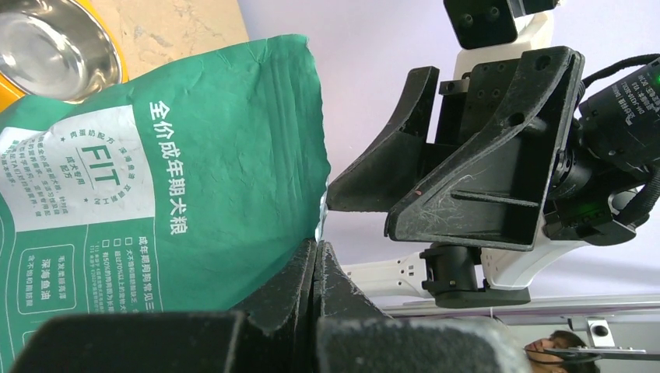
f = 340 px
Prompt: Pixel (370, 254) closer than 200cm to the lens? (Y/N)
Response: Y

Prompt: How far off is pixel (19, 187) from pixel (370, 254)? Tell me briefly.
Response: A string stretched from pixel (370, 254) to pixel (19, 187) would measure 828mm.

